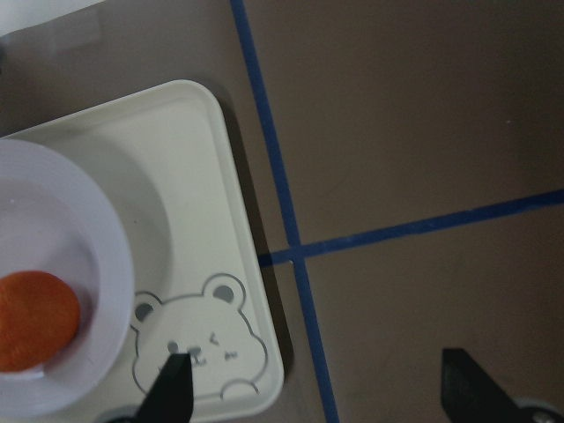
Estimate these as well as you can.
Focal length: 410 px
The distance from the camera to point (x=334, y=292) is 31.2 cm.
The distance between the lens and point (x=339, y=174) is 30.8 cm.
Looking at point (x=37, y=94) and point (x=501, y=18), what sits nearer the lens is point (x=501, y=18).
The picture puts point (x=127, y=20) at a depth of 33.1 cm.
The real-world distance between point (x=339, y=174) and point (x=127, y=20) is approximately 21.2 cm.
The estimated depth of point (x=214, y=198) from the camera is 32.3 cm.
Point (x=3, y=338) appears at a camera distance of 27.9 cm.
